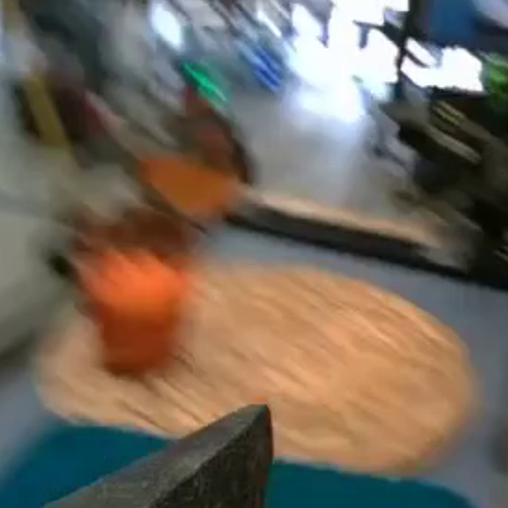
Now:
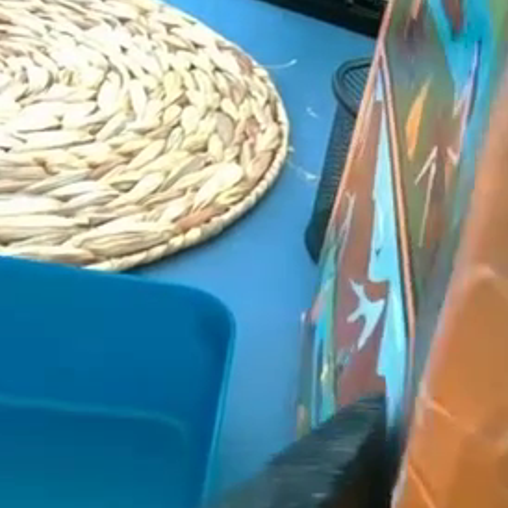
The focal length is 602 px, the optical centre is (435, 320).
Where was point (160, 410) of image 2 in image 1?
out of view
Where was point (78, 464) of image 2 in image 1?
out of view
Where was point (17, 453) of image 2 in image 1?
out of view
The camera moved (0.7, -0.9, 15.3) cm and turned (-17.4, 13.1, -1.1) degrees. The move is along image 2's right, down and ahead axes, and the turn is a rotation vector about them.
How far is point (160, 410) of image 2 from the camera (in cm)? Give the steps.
Match in image 1: out of view, so can't triangulate
Depth ≈ 22.3 cm
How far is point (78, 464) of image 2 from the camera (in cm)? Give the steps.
Match in image 1: out of view, so can't triangulate
Depth ≈ 21.0 cm
